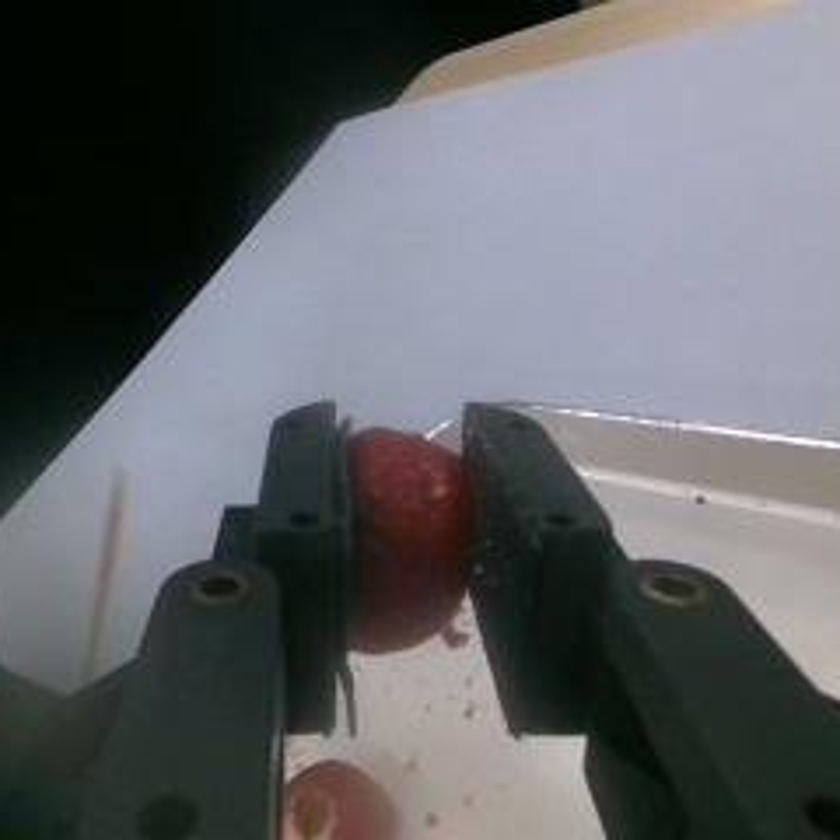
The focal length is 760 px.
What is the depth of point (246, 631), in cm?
6.4
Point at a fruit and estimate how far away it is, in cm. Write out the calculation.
Location: (407, 474)
Opposite edges: (409, 435), (409, 645)
Apparent span = 645 − 435 = 210 px
Physical span ≈ 2.8 cm
Distance = focal length × physical span ÷ apparent span = 760 × 2.8 ÷ 210 = 10.1 cm
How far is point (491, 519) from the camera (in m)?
0.089
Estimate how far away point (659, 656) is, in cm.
6.1
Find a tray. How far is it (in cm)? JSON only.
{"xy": [810, 516], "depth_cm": 17.3}
